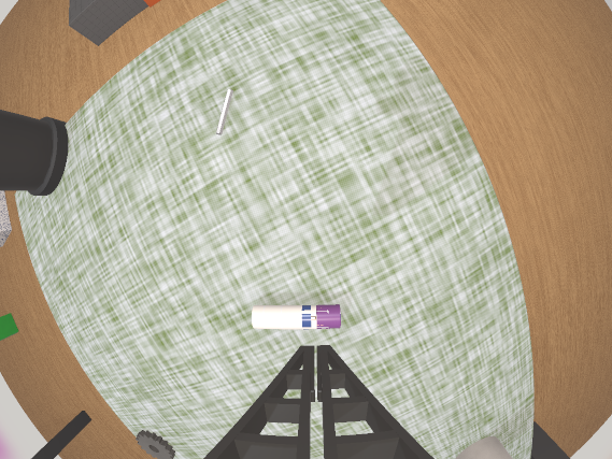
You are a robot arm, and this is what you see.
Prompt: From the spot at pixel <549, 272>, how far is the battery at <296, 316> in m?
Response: 1.637

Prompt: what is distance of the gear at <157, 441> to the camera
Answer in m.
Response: 0.214

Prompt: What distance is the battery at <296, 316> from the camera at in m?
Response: 0.183

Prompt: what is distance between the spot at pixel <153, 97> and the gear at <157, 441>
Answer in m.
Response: 0.380

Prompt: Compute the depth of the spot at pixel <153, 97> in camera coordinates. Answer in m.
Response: 0.188

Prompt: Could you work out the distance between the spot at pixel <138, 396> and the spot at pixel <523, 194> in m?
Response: 1.551

